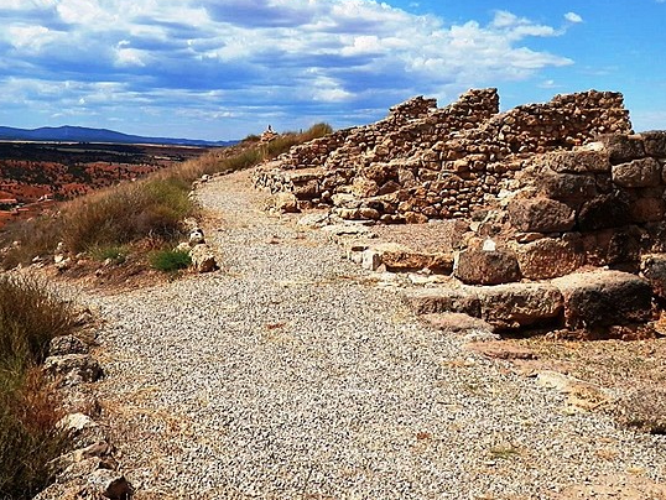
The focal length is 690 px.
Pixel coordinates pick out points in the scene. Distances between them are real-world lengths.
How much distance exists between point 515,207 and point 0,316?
606cm

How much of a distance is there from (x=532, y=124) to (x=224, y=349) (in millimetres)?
11364

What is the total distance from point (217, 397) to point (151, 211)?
804cm

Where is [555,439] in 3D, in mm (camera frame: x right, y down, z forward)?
(1664, 1425, 5190)

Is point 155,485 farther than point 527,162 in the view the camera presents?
No

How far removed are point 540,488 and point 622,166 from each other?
5129mm

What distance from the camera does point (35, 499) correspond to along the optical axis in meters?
4.07

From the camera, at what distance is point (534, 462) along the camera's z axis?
482 cm

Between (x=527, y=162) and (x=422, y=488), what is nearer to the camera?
(x=422, y=488)

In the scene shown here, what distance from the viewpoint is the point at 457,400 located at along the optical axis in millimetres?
5872

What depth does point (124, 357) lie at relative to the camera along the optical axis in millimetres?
6898

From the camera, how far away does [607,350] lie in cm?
747

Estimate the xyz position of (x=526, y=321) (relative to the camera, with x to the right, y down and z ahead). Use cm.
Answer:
(218, 80, 780)

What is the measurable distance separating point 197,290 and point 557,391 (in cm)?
517

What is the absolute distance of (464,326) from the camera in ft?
25.1

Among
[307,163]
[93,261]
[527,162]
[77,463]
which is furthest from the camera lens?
[307,163]

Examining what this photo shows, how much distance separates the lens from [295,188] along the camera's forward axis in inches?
672

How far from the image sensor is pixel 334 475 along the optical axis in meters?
4.57

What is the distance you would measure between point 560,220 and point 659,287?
138cm

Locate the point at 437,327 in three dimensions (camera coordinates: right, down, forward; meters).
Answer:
(1.17, 0.86, 7.71)

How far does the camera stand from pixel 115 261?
11.2 m

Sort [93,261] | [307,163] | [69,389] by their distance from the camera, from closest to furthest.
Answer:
[69,389]
[93,261]
[307,163]

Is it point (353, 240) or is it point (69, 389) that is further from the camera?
point (353, 240)
